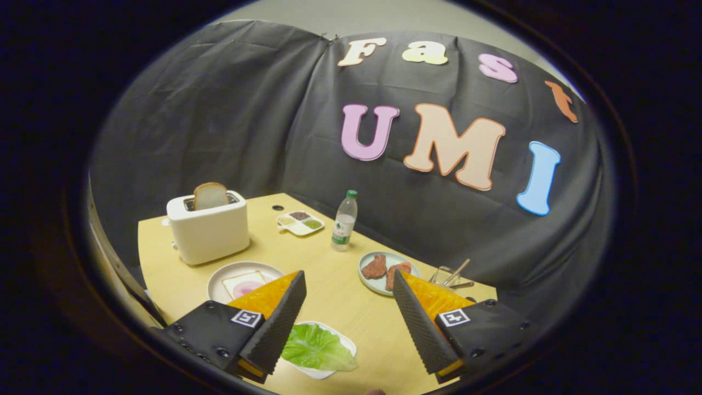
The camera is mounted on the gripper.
Q1. Need to know the nearer one: point (358, 82) or the white toaster located at (208, 230).
A1. the white toaster located at (208, 230)

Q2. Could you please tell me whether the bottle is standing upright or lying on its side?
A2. Standing upright

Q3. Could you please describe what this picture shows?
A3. A fisheye view shows a gripper's two jaws above a light wooden table holding a white toaster with bread, a bottle, lettuce and plates of food, with a black curtain behind bearing the letters "Fast UMI".

Q4. What's the difference between how far point (471, 136) is and how far the table located at (335, 291) is from the camera? Measure in inches. Roughly is fine.
A4. 3 in

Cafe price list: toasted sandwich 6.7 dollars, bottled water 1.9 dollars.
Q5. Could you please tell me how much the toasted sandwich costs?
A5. The toasted sandwich costs 6.7 dollars.

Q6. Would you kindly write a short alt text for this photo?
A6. A two-jawed gripper reaches over a table set with food and a toaster, in front of a dark curtain with colourful letters.

Q7. I want to know how far the white plate located at (219, 275) is from the camera. Measure in inches. Roughly is fine.
A7. 12 in

